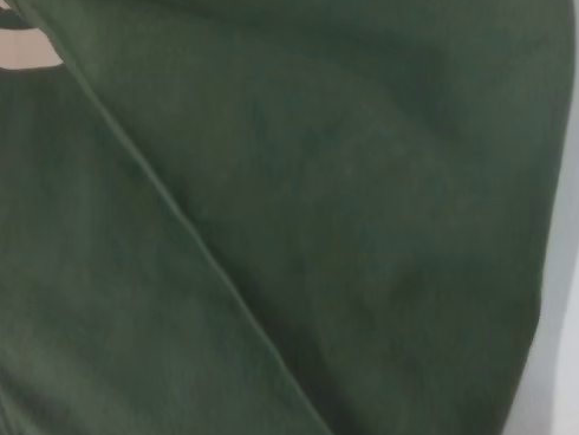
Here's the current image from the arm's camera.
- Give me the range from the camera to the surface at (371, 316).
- Maybe 205 mm.
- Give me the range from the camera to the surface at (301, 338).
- Maybe 211 mm.
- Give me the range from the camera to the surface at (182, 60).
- Maybe 228 mm.
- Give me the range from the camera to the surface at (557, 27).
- Maybe 195 mm.
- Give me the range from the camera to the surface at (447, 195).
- Maybe 200 mm.
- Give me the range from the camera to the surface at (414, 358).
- Maybe 201 mm.
